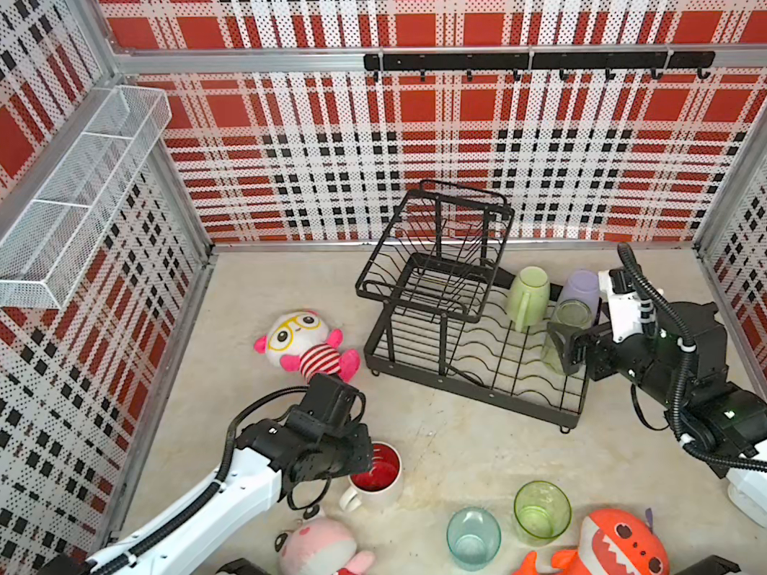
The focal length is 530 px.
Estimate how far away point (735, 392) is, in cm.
57.1
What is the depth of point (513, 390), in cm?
96.8
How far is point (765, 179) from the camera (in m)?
1.056
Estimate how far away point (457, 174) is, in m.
1.155
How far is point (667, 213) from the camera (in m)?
1.211
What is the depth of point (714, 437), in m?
0.526
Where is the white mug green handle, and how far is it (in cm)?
(528, 299), 99.1 cm
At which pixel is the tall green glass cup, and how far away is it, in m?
(564, 310), 0.916 m
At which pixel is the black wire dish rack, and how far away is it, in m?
(445, 319), 0.813 m
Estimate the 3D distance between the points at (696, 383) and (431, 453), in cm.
49.6
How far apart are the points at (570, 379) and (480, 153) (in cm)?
49.9
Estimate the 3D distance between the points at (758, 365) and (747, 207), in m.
0.333
